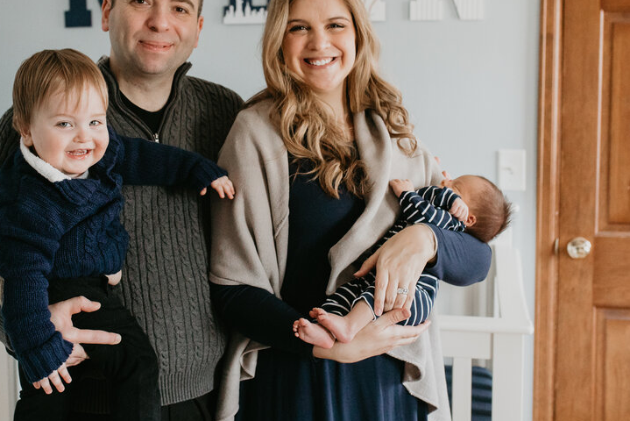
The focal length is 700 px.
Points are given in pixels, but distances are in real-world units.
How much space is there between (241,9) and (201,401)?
158cm

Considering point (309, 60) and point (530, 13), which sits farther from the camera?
point (530, 13)

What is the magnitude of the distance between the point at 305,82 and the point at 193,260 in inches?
17.1

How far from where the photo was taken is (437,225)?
57.4 inches

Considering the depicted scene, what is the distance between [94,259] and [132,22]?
1.60 feet

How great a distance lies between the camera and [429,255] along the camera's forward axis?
4.57ft

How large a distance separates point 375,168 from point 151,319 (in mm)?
536

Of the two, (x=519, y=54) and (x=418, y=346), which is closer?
(x=418, y=346)

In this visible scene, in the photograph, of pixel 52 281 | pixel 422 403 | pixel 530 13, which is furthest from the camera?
pixel 530 13

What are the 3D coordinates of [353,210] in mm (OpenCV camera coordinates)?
(79, -1, 1442)

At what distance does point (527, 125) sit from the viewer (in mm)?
2456

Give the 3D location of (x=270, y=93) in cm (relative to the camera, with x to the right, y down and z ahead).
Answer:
(-10, -25, 148)

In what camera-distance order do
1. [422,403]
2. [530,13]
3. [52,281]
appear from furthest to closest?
1. [530,13]
2. [422,403]
3. [52,281]

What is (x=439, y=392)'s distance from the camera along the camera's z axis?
152 cm

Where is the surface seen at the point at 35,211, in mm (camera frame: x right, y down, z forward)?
(-474, 2, 1183)

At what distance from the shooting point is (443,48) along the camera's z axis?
2.46 metres

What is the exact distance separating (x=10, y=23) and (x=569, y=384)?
2.51 m

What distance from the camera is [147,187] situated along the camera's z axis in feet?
4.55

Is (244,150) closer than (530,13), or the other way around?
(244,150)

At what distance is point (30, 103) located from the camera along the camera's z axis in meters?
1.21

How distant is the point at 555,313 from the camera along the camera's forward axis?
8.38 ft

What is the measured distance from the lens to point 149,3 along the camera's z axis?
141 cm

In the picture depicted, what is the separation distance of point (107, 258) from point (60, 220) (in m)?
0.11
